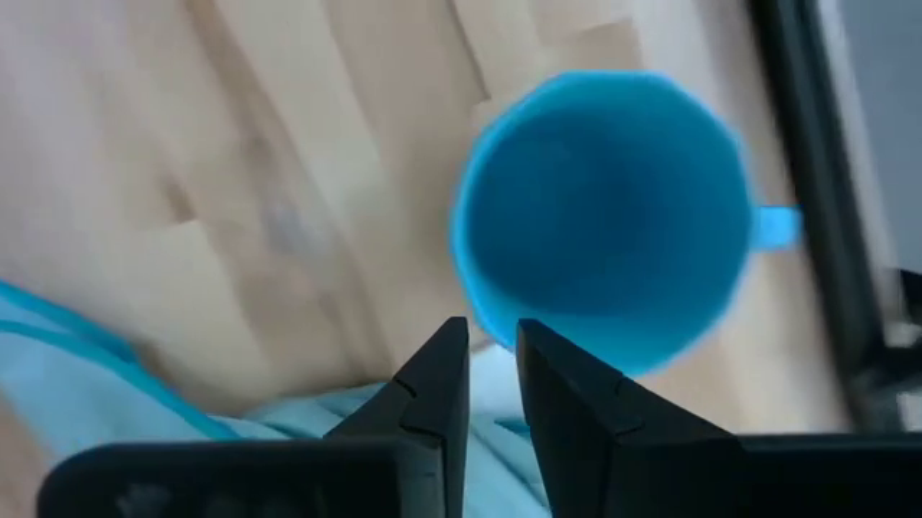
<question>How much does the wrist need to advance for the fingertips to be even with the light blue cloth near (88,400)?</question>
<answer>approx. 0.074 m</answer>
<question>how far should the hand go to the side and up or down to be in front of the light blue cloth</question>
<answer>left: 0.175 m, then down: 0.076 m</answer>
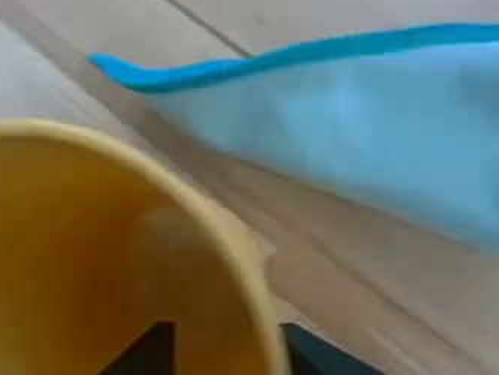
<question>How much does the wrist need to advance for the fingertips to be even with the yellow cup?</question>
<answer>approx. 0.027 m</answer>
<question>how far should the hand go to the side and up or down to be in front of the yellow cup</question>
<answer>left: 0.053 m, then up: 0.014 m</answer>
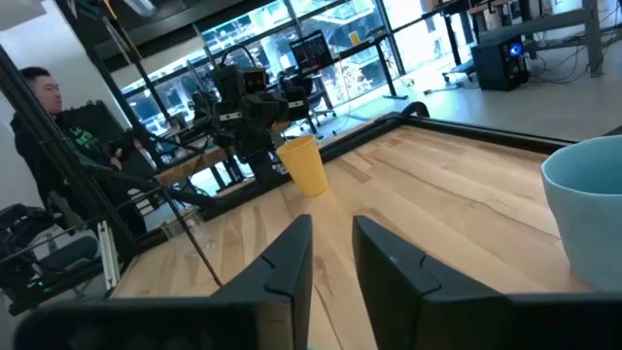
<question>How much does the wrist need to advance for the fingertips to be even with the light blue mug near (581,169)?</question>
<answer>approx. 0.149 m</answer>
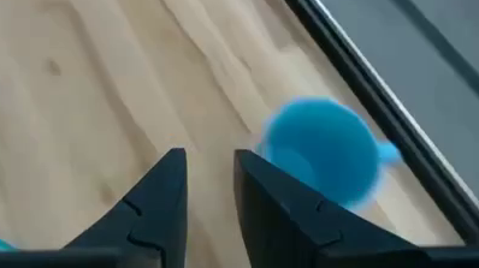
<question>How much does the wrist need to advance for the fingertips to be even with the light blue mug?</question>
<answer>approx. 0.203 m</answer>
